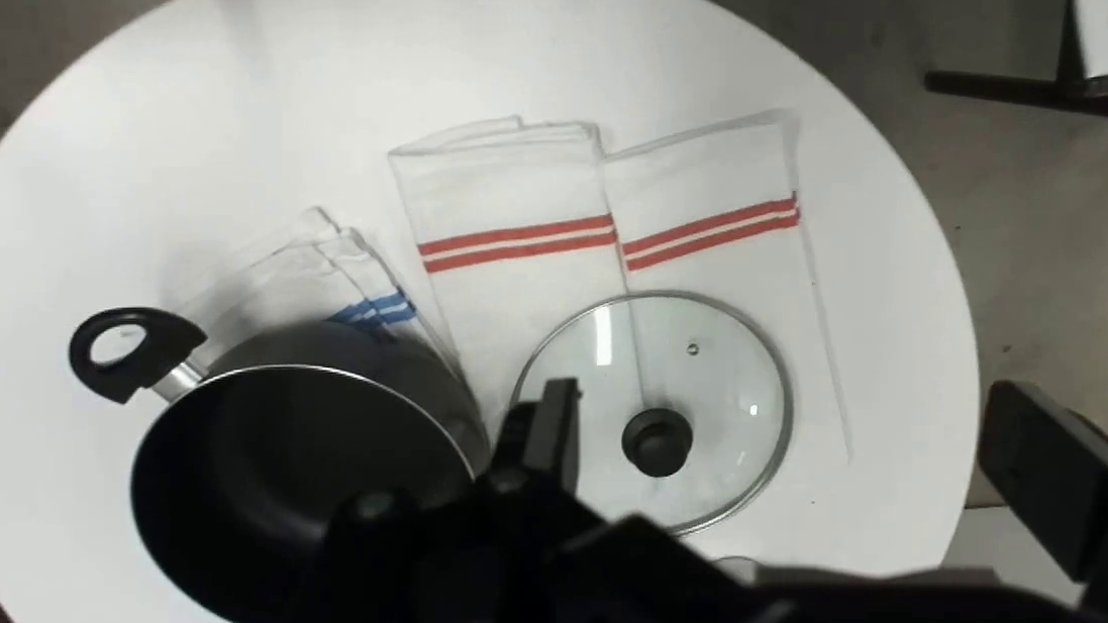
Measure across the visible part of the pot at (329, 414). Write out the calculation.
Physical span ≈ 20.8 cm
Opposite edges: (134, 515), (367, 333)
Span in the image = √((367 − 134)² + (515 − 333)²) = 296 px
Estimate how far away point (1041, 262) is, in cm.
137.4
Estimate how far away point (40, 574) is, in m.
0.662
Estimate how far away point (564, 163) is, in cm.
56.2
